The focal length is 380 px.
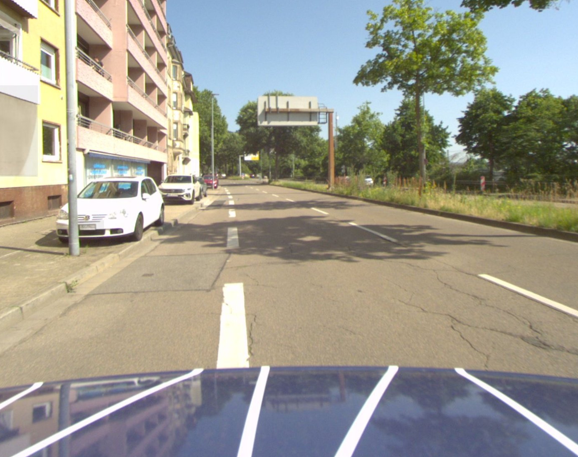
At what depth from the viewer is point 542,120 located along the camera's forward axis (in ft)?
85.7

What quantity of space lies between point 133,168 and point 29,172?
12.2 meters

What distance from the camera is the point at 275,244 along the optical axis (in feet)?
30.3

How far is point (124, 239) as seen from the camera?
7976 mm

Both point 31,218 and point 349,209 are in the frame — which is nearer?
point 31,218

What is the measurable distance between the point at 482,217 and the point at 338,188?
1400cm

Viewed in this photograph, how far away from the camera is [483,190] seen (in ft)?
90.3

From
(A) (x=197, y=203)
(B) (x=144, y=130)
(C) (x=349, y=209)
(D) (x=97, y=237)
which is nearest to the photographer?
(D) (x=97, y=237)

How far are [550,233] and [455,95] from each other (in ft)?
32.4

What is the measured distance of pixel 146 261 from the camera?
771 cm

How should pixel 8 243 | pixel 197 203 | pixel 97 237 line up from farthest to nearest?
1. pixel 197 203
2. pixel 8 243
3. pixel 97 237

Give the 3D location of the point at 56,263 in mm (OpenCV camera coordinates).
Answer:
(-4446, 646, 7071)

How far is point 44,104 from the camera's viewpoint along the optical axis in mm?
12121

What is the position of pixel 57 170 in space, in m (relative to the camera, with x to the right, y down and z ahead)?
(-8.60, -2.14, 13.30)

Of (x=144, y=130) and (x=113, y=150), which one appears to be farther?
(x=144, y=130)

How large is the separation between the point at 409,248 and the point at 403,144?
127ft

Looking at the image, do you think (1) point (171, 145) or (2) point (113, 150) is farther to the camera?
(1) point (171, 145)

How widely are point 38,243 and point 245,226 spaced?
5.80 metres

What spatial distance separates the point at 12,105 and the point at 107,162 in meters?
8.95

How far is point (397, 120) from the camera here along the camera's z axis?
42490 millimetres

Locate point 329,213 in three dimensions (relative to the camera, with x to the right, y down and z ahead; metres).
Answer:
(1.64, -0.69, 16.38)

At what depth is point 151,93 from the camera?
27.0 m

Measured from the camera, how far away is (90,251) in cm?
810
